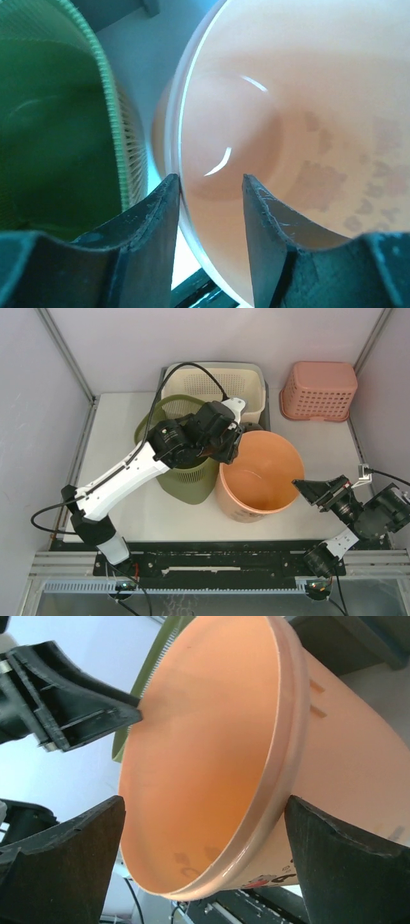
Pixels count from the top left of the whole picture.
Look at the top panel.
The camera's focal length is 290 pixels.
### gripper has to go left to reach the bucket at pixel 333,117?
no

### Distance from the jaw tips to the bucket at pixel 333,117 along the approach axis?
11.3 cm.

